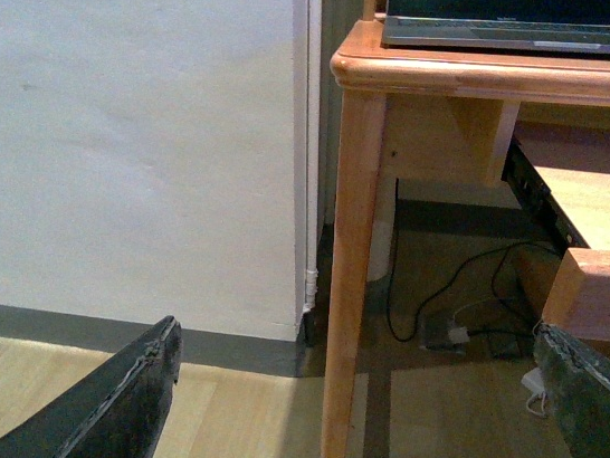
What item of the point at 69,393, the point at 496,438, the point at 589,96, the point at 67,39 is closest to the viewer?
the point at 69,393

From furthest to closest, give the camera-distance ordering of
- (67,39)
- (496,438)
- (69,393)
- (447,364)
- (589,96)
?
(447,364) → (496,438) → (67,39) → (589,96) → (69,393)

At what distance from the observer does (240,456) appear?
84.4 centimetres

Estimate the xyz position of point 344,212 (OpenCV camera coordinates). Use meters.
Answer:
(0.039, -0.015, 0.432)

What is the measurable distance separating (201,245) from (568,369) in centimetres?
83.2

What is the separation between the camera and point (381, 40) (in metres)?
0.443

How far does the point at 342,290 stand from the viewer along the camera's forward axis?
48.1 centimetres

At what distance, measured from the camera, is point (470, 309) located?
1206 millimetres

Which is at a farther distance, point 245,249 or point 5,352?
point 5,352

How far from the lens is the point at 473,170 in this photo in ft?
1.368

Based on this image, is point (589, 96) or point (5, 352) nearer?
point (589, 96)

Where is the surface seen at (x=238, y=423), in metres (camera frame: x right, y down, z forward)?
(-0.136, 0.400, 0.904)

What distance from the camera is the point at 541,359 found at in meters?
0.097

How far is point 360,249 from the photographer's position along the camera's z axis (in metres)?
0.452

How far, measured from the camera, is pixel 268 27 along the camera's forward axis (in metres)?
0.664

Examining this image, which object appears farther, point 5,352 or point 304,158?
point 5,352

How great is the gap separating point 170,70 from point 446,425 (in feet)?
2.772

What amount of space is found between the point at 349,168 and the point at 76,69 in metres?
0.564

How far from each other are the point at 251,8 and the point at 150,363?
2.187 feet

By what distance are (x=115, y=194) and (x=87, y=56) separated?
0.245 metres

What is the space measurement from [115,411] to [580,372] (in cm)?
8.5

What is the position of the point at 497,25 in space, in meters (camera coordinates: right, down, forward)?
(0.226, -0.239, 0.520)

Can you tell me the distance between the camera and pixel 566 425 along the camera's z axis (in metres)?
0.087
